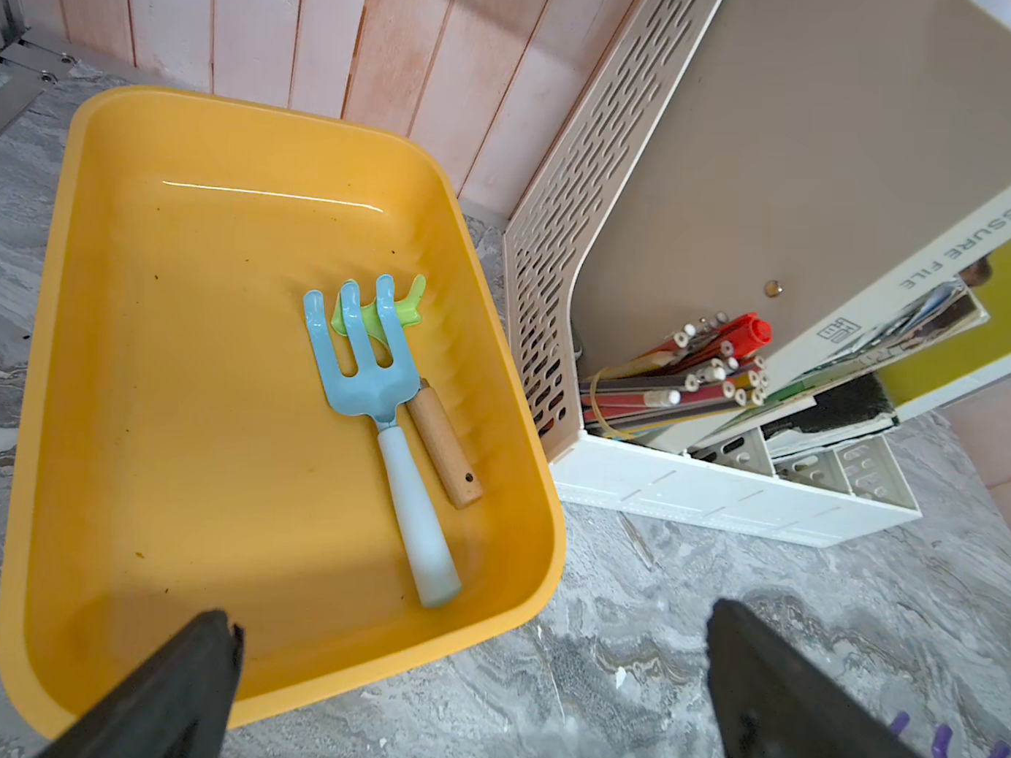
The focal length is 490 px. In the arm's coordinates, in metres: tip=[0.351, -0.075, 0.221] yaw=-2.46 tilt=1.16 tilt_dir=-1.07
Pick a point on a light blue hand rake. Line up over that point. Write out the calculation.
Light blue hand rake: at (372, 393)
Spot straight below the gripper: (338, 688)
Gap right in the image ≈ 0.006 m
Gap up in the image ≈ 0.161 m
Image right, in the arm's axes = (cos(yaw), sin(yaw)) = (cos(-2.46), sin(-2.46)) = (-0.777, -0.630)
Image up, in the arm's axes = (-sin(yaw), cos(yaw)) = (0.630, -0.777)
Move = gap right × image right + gap up × image up = 0.006 × (-0.777, -0.630) + 0.161 × (0.630, -0.777) = (0.097, -0.129) m
Goal = tip + move = (0.351, -0.075) + (0.097, -0.129) = (0.448, -0.204) m
Length of the move = √(0.097² + (-0.129)²) = 0.161 m
Already lined up (within 0.02 m)? 0.161 ≥ 0.02, so no
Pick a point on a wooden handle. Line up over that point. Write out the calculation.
Wooden handle: at (430, 417)
Spot straight below the gripper: (338, 688)
Gap right in the image ≈ 0.047 m
Gap up in the image ≈ 0.150 m
Image right, in the arm's axes = (cos(yaw), sin(yaw)) = (cos(-2.46), sin(-2.46)) = (-0.777, -0.630)
Image up, in the arm's axes = (-sin(yaw), cos(yaw)) = (0.630, -0.777)
Move = gap right × image right + gap up × image up = 0.047 × (-0.777, -0.630) + 0.150 × (0.630, -0.777) = (0.058, -0.146) m
Goal = tip + move = (0.351, -0.075) + (0.058, -0.146) = (0.409, -0.221) m
Length of the move = √(0.058² + (-0.146)²) = 0.157 m
Already lined up (within 0.02 m)? 0.157 ≥ 0.02, so no
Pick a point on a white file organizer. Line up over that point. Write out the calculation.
White file organizer: at (615, 475)
Spot straight below the gripper: (338, 688)
Gap right in the image ≈ 0.167 m
Gap up in the image ≈ 0.117 m
Image right, in the arm's axes = (cos(yaw), sin(yaw)) = (cos(-2.46), sin(-2.46)) = (-0.777, -0.630)
Image up, in the arm's axes = (-sin(yaw), cos(yaw)) = (0.630, -0.777)
Move = gap right × image right + gap up × image up = 0.167 × (-0.777, -0.630) + 0.117 × (0.630, -0.777) = (-0.056, -0.196) m
Goal = tip + move = (0.351, -0.075) + (-0.056, -0.196) = (0.295, -0.271) m
Length of the move = √((-0.056)² + (-0.196)²) = 0.204 m
Already lined up (within 0.02 m)? 0.204 ≥ 0.02, so no
